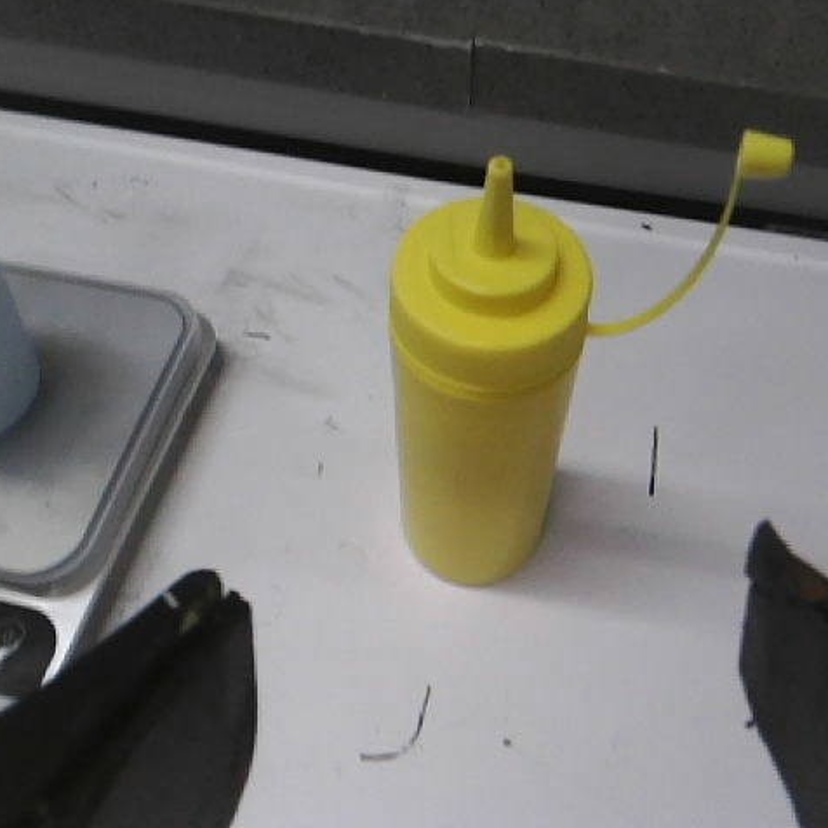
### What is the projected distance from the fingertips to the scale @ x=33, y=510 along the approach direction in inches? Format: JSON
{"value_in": 8.0}

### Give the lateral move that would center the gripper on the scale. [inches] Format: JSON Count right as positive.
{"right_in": -7.0}

